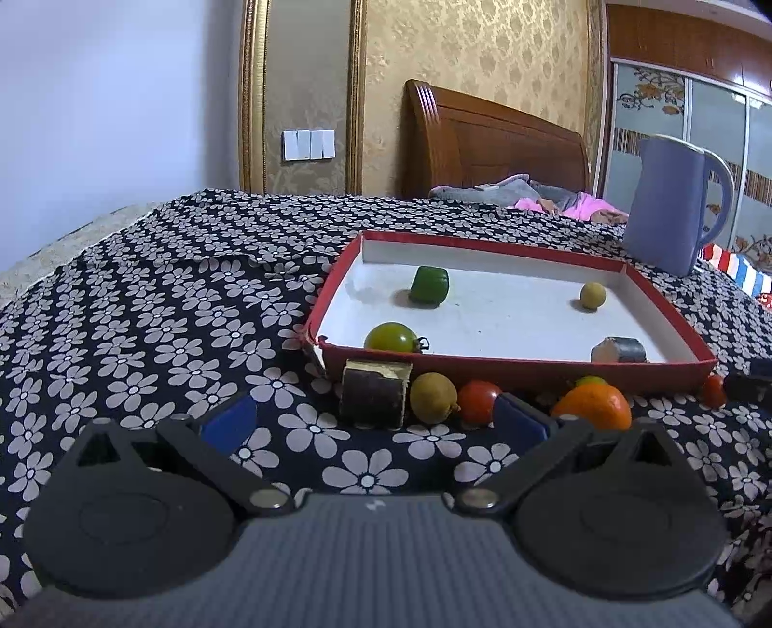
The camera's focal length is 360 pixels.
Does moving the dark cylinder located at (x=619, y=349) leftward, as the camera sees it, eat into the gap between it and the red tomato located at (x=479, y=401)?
yes
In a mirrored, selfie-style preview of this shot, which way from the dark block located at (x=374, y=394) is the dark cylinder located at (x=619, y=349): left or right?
left
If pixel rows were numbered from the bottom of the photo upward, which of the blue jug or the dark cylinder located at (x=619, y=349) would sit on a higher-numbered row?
the blue jug
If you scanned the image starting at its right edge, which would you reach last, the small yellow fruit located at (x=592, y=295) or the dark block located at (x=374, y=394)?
the dark block
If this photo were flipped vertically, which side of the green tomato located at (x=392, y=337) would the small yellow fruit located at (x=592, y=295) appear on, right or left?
right
